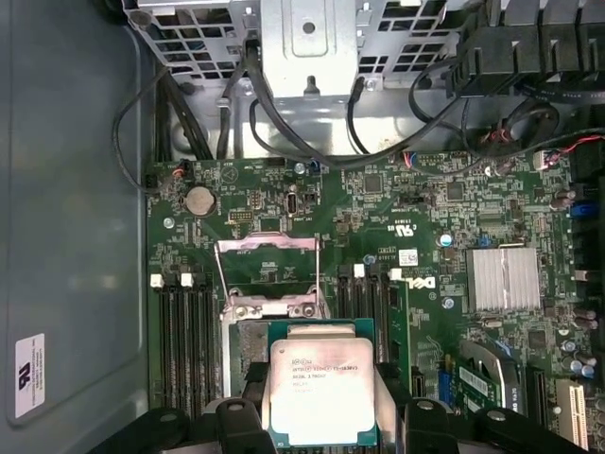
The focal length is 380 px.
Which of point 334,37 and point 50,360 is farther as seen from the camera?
point 334,37

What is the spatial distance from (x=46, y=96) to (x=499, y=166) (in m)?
0.272

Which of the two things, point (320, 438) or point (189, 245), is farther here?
point (189, 245)

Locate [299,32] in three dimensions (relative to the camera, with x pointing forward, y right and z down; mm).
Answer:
(189, -1, -101)

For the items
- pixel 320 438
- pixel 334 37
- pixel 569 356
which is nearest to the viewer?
pixel 320 438

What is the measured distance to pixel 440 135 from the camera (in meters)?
0.279

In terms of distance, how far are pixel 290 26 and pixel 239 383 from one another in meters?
0.223

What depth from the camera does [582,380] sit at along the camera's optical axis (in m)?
0.256

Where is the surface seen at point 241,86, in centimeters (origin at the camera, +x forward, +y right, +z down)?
(28.2, -4.4, -10.9)

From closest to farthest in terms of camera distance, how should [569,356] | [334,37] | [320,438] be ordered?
[320,438] → [334,37] → [569,356]

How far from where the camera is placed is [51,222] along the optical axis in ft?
0.552

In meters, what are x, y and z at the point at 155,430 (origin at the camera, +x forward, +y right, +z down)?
(0.099, -0.038, 0.053)

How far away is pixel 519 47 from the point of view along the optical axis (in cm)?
19.5

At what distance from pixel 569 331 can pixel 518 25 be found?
0.667 feet

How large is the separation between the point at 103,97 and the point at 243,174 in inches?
3.85

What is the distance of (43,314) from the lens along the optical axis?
163 mm

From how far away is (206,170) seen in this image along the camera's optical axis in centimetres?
26.9

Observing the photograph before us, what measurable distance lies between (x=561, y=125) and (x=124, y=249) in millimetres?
312

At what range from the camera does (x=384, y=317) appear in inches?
10.11

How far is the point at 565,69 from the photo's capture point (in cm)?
19.3

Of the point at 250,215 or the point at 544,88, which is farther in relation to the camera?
the point at 250,215

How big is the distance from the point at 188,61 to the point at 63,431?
22.5cm

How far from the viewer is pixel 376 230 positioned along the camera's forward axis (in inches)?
10.42
